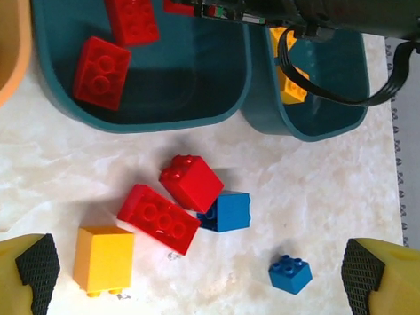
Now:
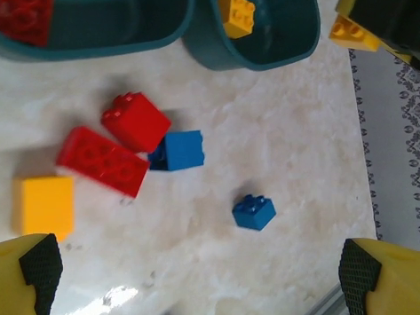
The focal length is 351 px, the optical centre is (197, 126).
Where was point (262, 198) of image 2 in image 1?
[300, 261]
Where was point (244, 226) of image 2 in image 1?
[279, 287]
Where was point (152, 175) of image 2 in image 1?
[200, 232]
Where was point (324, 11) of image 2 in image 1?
[370, 74]
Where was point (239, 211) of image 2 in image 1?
[276, 272]
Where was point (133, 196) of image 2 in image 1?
[183, 253]
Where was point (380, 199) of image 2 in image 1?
hidden
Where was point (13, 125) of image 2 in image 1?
[85, 179]
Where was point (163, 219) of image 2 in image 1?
[205, 274]
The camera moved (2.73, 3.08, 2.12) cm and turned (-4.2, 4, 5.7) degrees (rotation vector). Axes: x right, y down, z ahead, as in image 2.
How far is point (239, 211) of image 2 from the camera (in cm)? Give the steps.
Same point in image 1: (276, 272)
Lens distortion: small
Corrected for the turn = (276, 272) rotated by (4.2, -4, -5.7) degrees = (261, 234)
Parallax in y = 234 − 211 = 23 px
Pixels from centre = 234 − 126 = 108 px
Depth = (focal length × move down − pixels from centre × move ahead) / parallax = (351 × 3.08 − 108 × 2.12) / 23 = (1081.08 − 228.96) / 23 = 852.12 / 23 = 37.0 cm
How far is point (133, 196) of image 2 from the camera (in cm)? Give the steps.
Same point in image 1: (183, 253)
Lens distortion: small
Corrected for the turn = (183, 253) rotated by (4.2, -4, -5.7) degrees = (170, 227)
Parallax in x = 170 − 133 = 37 px
Pixels from centre = 170 − 197 = -27 px
Depth = (focal length × move right − pixels from centre × move ahead) / parallax = (351 × 2.73 − (-27) × 2.12) / 37 = (958.23 − (-57.24)) / 37 = 1015.47 / 37 = 27.4 cm
